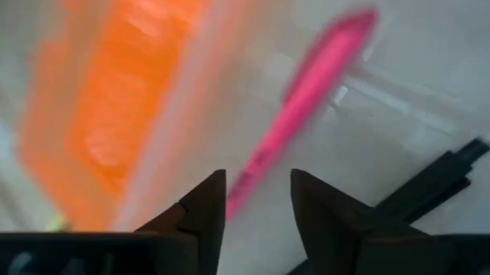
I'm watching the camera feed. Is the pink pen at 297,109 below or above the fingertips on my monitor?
above
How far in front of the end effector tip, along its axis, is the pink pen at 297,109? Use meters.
0.028 meters
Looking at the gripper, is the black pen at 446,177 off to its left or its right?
right
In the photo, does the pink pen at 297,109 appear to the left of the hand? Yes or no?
no
